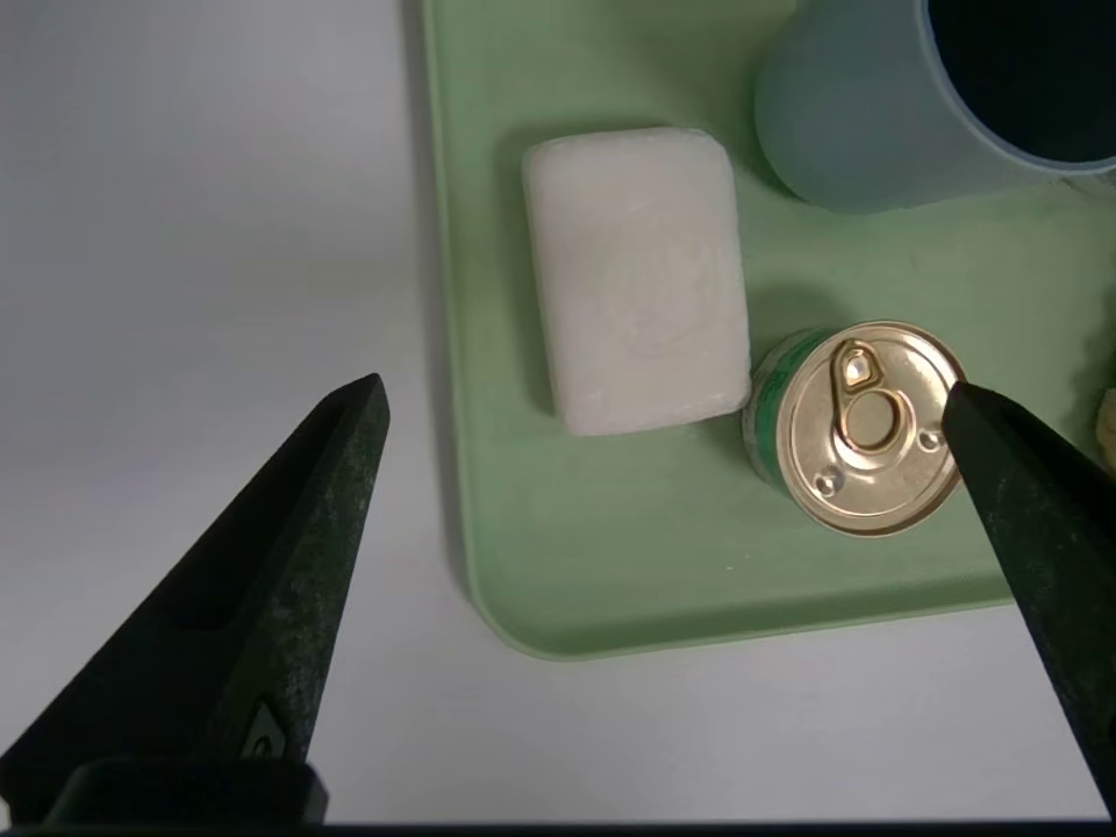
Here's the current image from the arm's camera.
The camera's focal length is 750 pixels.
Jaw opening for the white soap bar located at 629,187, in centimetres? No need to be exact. 6 centimetres
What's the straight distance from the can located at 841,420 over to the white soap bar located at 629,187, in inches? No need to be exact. 4 inches
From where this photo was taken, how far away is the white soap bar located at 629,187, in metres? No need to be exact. 0.21 metres
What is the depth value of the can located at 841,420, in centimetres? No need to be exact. 22 centimetres
